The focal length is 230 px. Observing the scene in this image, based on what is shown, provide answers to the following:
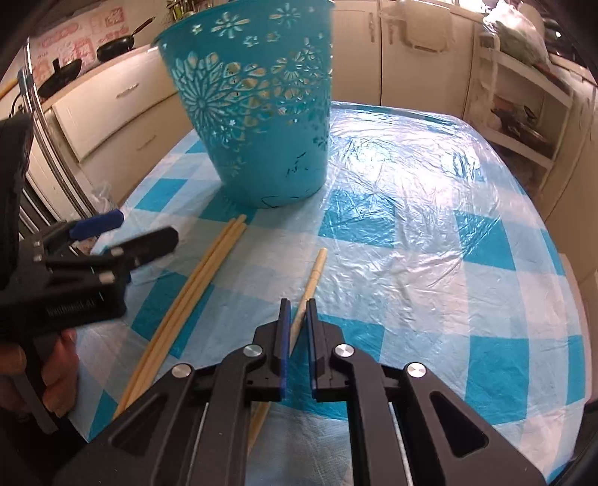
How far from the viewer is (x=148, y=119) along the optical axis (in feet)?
2.87

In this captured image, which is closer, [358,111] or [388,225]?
[388,225]

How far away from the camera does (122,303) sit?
0.07 metres

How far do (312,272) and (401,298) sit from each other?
5.8 centimetres

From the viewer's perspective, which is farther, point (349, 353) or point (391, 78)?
point (391, 78)

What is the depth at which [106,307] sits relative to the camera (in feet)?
0.22

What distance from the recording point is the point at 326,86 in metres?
0.13

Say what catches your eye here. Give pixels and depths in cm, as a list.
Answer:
- teal basket (258, 123): 12.3 cm
- table (429, 231): 15.3 cm

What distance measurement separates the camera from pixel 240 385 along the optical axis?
6.0 cm

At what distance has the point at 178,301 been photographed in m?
0.14

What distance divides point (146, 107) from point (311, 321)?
131.5 centimetres

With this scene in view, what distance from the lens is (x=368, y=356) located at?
0.241 ft

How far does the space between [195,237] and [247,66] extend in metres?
0.14

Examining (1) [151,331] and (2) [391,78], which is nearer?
(1) [151,331]

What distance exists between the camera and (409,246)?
0.15 m

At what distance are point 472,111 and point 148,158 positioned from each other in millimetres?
1515

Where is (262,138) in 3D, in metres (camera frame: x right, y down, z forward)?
(-0.023, -0.071, 0.133)

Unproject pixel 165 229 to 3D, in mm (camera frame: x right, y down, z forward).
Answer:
(-83, -13, 125)
